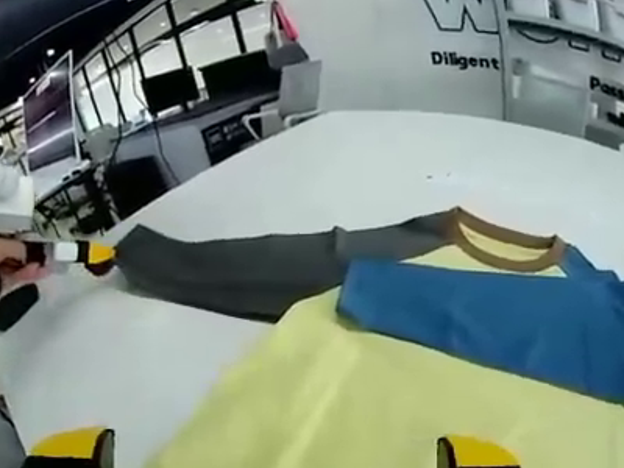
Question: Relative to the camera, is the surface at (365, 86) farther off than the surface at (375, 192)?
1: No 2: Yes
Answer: 2

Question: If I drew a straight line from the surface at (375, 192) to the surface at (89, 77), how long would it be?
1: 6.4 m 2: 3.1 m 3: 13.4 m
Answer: 1

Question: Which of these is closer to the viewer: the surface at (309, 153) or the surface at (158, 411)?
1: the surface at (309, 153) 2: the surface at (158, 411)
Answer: 2

